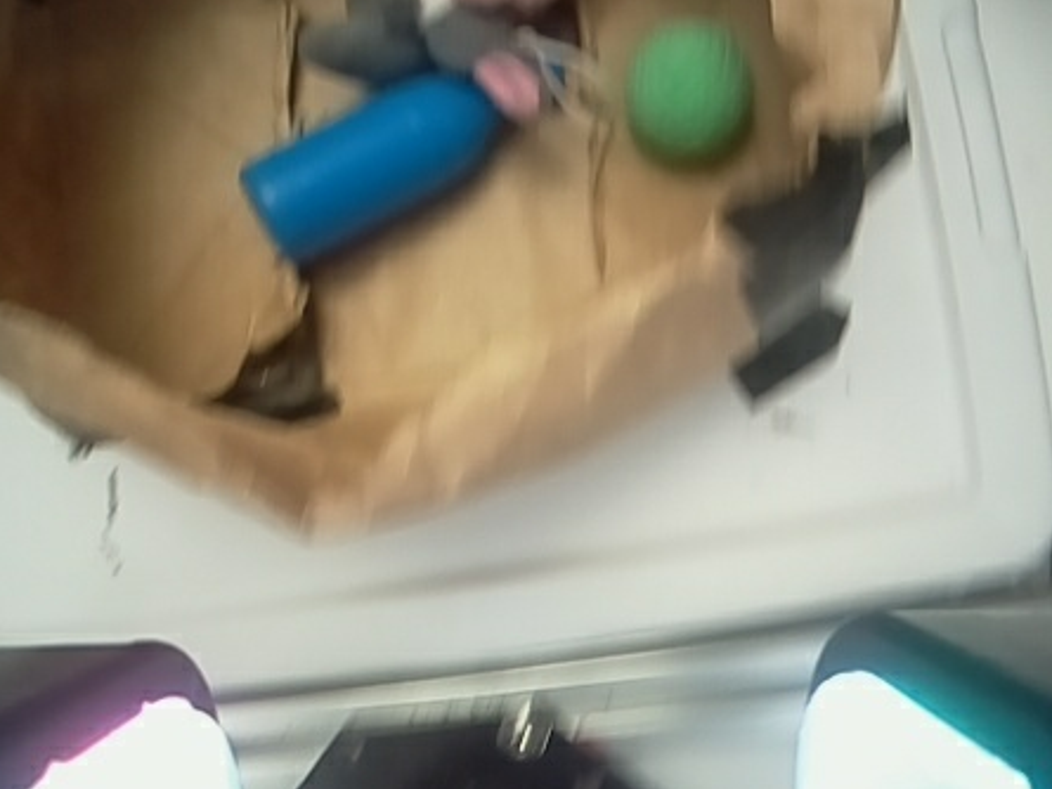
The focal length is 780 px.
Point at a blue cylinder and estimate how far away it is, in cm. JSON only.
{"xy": [424, 133], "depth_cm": 27.2}
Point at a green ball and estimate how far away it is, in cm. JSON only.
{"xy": [689, 81], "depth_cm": 27.0}
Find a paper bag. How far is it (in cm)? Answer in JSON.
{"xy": [62, 27], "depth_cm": 31.4}
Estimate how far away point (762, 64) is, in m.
0.287
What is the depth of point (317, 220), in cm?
26.7
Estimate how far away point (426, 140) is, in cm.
27.2
